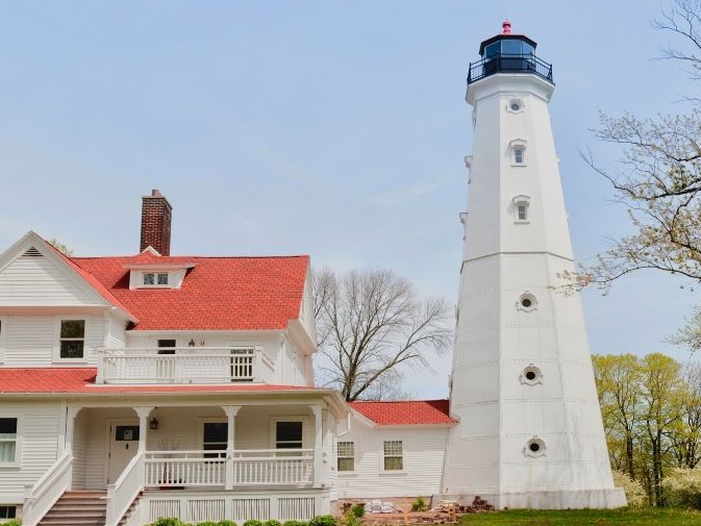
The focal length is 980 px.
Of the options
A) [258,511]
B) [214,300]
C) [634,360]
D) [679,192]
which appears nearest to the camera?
[679,192]

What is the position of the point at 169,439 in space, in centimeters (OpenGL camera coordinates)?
(-464, -450, -2531)

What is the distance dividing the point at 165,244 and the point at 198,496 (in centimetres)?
1050

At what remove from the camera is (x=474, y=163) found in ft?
109

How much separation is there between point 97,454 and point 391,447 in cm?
1035

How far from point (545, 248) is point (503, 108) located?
5.22 m

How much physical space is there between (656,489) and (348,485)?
965 inches

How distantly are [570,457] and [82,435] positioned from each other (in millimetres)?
14207

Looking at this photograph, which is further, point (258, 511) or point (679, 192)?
point (258, 511)

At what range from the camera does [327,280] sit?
1887 inches

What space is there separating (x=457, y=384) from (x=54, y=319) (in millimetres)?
12943

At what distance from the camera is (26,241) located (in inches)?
998

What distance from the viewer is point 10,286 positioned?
25188mm

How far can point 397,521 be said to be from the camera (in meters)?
22.8

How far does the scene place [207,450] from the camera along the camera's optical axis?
24.6 metres

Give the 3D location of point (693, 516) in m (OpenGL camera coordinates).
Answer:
(8.04, -5.93, -23.34)

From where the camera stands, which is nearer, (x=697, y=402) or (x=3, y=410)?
(x=3, y=410)

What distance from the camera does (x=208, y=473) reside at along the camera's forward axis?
23.1 m

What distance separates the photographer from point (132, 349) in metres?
25.7

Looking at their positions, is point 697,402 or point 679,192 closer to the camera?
point 679,192

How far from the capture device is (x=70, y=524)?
69.4 feet

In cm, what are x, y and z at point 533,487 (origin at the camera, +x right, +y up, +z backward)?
(541, -664, -2933)

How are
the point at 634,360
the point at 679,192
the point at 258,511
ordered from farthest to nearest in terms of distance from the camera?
the point at 634,360 > the point at 258,511 > the point at 679,192
